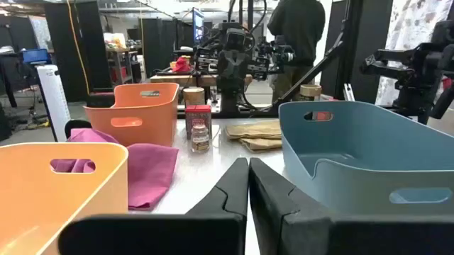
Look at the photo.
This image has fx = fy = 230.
Prompt: Please report the distance between the fingertips and the red tin at (197, 117).
A. 0.809 m
B. 0.213 m
C. 0.109 m
D. 0.415 m
Response: D. 0.415 m

Prompt: Based on this wrist cam shot, is the tiny dark-topped jar at (200, 142) left of where the TCP is now?
A. No
B. Yes
Response: B. Yes

